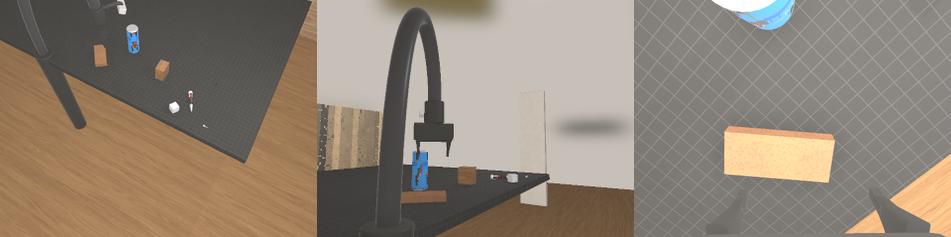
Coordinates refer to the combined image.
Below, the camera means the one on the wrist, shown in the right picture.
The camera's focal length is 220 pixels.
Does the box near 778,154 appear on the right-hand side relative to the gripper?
nope

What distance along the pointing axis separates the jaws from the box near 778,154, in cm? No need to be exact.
Estimated 10 cm.

